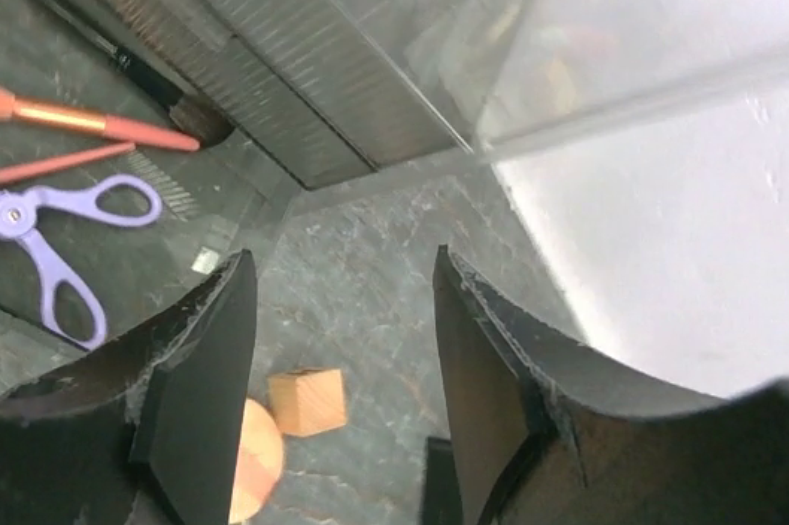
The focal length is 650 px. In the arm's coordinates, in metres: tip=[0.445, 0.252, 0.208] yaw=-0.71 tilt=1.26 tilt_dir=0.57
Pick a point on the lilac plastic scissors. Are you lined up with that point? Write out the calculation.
Lilac plastic scissors: pixel (9, 217)
Going straight down, the gripper lands at: (65, 315)
Gap right in the picture: about -0.032 m
Gap up in the picture: about 0.037 m
Picture right, in the arm's axes = (cos(yaw), sin(yaw)) = (cos(-0.71), sin(-0.71)) = (0.758, -0.652)
Picture up, in the arm's axes = (-sin(yaw), cos(yaw)) = (0.652, 0.758)
Move = gap right * picture right + gap up * picture up = -0.032 * (0.758, -0.652) + 0.037 * (0.652, 0.758) = (0.000, 0.049) m
New position = tip + move = (0.445, 0.252) + (0.000, 0.049) = (0.445, 0.301) m
Length of the move = sqrt(0.000^2 + 0.049^2) = 0.049 m
Lined up (within 0.02 m)? 0.049 >= 0.02, so no
